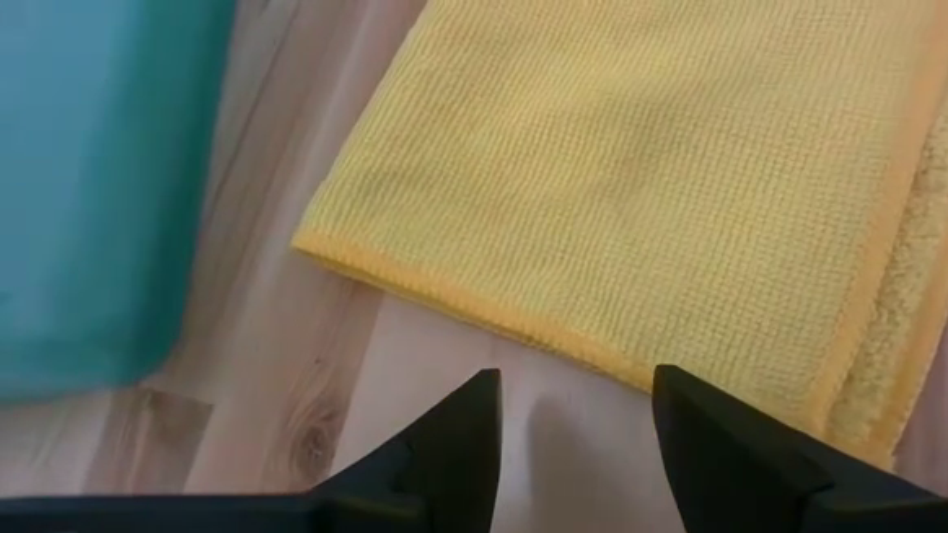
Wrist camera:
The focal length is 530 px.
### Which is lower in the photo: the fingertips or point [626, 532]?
point [626, 532]

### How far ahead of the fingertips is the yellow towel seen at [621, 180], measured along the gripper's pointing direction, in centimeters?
roughly 3.8 centimeters

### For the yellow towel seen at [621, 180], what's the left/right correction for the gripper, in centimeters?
1.4 centimeters right

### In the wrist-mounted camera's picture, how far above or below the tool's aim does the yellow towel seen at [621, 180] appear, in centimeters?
3.8 centimeters up

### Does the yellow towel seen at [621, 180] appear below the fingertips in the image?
no

